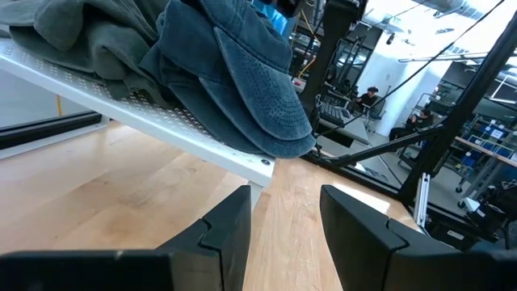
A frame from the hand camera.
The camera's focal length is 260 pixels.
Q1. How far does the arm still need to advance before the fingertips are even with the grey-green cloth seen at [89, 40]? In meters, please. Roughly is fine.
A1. 0.15 meters

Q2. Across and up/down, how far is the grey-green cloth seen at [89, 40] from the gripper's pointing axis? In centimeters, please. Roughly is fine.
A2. left: 16 centimeters, then up: 7 centimeters

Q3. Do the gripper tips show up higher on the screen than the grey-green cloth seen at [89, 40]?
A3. no

